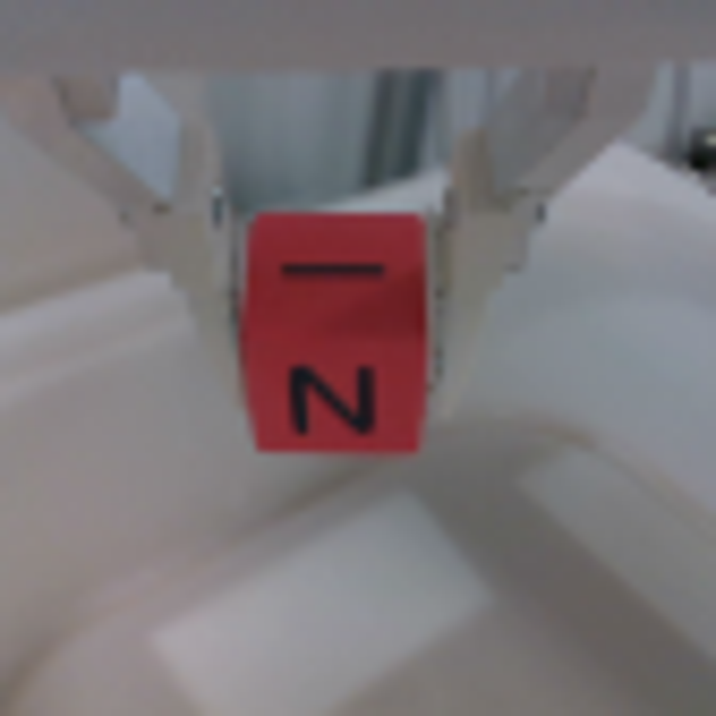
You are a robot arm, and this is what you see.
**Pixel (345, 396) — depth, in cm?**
18.3

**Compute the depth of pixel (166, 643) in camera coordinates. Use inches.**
10.4

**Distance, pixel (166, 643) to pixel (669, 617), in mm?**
155

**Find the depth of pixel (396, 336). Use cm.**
17.2

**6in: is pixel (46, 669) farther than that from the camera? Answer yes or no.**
Yes.

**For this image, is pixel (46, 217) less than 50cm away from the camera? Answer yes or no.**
Yes.

